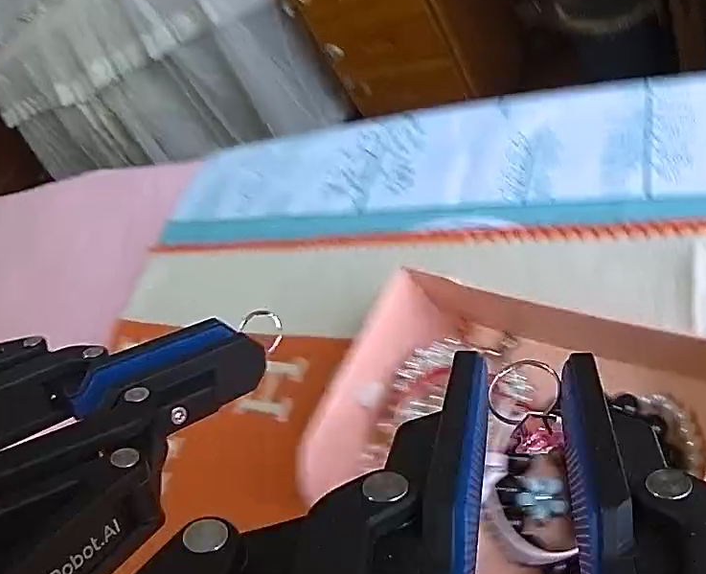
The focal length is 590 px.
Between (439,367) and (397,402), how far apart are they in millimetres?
30

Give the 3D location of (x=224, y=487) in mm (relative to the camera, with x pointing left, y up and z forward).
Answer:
(89, -129, 364)

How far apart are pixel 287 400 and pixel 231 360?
7.73 inches

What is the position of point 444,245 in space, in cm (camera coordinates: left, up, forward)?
(-5.9, 2.7, 37.7)

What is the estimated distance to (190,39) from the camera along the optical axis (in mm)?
1369

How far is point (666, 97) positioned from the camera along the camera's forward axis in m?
0.347

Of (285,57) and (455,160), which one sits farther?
(285,57)

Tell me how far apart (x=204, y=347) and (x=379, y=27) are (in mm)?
1238

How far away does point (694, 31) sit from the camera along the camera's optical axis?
3.029 ft

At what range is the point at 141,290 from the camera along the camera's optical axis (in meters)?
0.541

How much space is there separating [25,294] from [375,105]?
973 mm

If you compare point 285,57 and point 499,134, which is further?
point 285,57

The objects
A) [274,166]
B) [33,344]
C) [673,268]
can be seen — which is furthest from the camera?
[274,166]

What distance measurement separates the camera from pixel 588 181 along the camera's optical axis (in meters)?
0.343

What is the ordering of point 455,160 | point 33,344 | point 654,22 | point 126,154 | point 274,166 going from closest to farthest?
point 33,344, point 455,160, point 274,166, point 654,22, point 126,154

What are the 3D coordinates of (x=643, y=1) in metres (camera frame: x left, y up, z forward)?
(-0.604, 0.625, 1.052)

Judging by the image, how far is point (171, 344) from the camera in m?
0.182

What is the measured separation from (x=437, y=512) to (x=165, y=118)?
1764 millimetres

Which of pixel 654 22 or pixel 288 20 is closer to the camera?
pixel 654 22

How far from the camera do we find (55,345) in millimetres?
858

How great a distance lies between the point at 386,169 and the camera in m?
0.453

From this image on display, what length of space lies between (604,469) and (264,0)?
4.843ft

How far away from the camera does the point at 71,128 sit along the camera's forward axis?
1.903 meters
